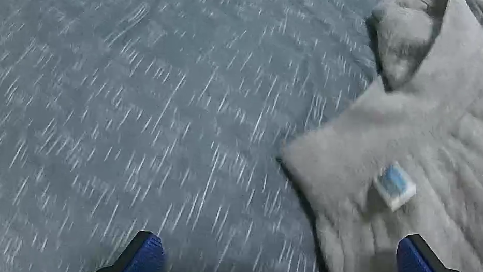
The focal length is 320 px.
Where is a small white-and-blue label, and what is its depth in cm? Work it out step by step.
Pixel: (393, 187)
Edges: (380, 197), (409, 175)
Apparent size = √((409 − 380)² + (197 − 175)²) = 36 px
Real size ≈ 1.5 cm
Depth = focal length × real size / apparent size = 320 × 1.5 / 36 = 13.3 cm
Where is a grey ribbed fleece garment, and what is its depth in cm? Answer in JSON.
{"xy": [474, 153], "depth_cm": 12.1}
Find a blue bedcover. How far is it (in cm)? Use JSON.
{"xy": [96, 49], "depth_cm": 16.5}
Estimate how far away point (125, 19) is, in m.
0.183
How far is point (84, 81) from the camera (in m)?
0.153
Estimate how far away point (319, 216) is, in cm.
15.6
